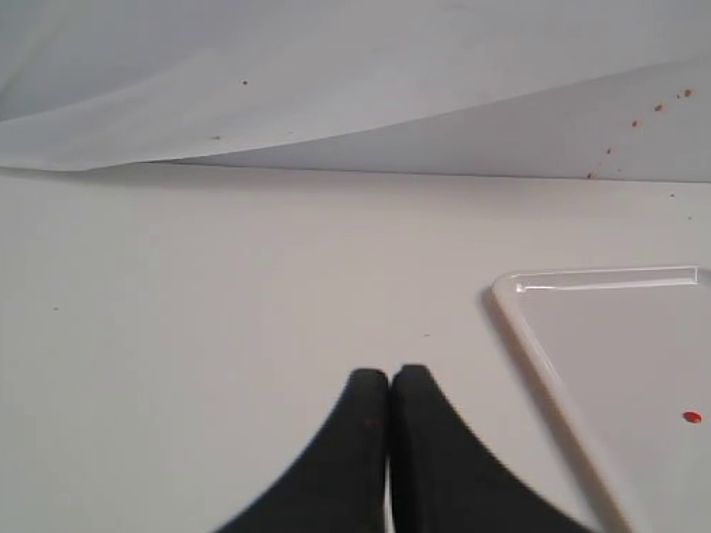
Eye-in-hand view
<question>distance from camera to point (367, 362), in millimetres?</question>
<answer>Approximately 441mm.</answer>
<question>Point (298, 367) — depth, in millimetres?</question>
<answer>Roughly 434mm from the viewpoint.</answer>
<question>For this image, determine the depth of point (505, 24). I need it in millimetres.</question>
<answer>Looks like 584mm.</answer>
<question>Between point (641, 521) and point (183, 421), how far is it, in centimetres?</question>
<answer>Looks like 24.3cm.</answer>
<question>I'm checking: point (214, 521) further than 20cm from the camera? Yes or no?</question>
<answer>Yes.</answer>
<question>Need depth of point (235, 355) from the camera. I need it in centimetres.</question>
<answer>Looks like 44.2cm.</answer>
